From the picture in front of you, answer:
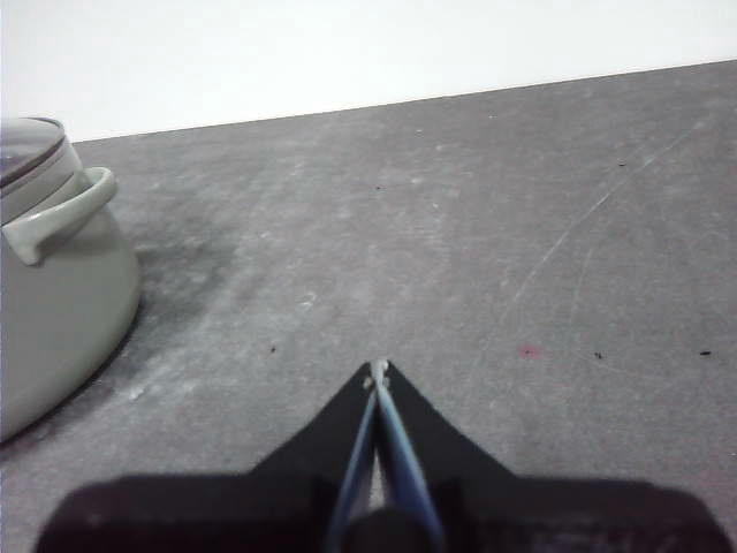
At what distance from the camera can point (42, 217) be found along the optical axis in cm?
26.5

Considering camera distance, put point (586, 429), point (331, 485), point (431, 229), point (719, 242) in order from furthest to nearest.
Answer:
point (431, 229), point (719, 242), point (586, 429), point (331, 485)

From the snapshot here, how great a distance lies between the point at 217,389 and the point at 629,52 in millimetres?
657

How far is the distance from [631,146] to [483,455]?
489 millimetres

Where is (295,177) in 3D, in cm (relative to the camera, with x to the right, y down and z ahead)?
(-9.2, -10.8, 58.0)

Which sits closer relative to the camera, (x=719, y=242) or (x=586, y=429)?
(x=586, y=429)

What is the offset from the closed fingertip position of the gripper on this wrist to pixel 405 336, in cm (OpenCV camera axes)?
(1.8, 1.3, 19.1)

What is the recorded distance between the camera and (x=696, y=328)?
0.288 m

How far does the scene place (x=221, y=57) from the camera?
765 millimetres

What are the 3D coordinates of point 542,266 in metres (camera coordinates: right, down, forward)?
(0.115, -0.006, 0.361)

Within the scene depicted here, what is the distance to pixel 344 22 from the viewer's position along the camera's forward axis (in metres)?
0.712

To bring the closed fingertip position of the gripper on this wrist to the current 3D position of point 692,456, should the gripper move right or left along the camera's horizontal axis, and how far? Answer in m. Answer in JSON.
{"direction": "right", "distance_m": 0.138}

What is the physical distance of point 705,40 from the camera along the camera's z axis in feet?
2.127

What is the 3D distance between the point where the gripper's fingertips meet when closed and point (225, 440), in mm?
180

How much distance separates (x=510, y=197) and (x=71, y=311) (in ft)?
1.119

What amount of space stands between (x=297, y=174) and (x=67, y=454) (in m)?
0.373

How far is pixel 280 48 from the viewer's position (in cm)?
74.5

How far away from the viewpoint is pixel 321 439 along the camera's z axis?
0.290ft

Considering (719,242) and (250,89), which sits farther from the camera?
(250,89)

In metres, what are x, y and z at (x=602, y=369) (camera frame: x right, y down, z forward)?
(0.119, 0.050, 0.276)

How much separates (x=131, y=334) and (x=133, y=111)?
23.30 inches

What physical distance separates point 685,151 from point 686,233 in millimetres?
146

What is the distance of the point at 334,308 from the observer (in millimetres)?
364

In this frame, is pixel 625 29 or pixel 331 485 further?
pixel 625 29

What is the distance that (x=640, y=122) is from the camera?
21.19 inches

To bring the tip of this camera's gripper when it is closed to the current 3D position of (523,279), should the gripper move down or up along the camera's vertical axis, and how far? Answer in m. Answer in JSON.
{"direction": "up", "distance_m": 0.023}

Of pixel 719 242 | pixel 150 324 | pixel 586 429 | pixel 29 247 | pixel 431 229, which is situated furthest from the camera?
pixel 431 229
